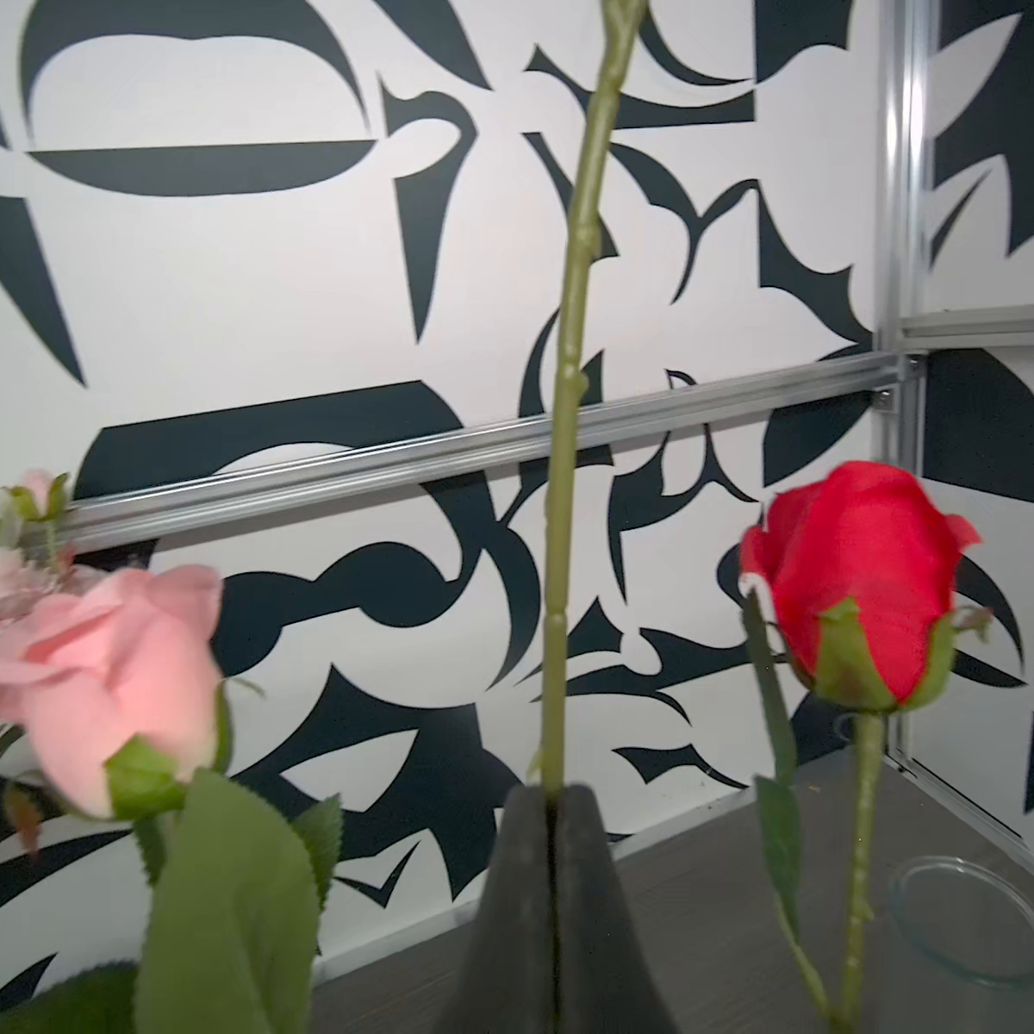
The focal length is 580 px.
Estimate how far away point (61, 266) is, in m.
0.38
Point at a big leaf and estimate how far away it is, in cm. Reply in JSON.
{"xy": [223, 978], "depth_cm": 13.3}
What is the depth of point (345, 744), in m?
0.51
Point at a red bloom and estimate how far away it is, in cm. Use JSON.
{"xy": [855, 540], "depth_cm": 14.0}
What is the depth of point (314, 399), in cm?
45.1
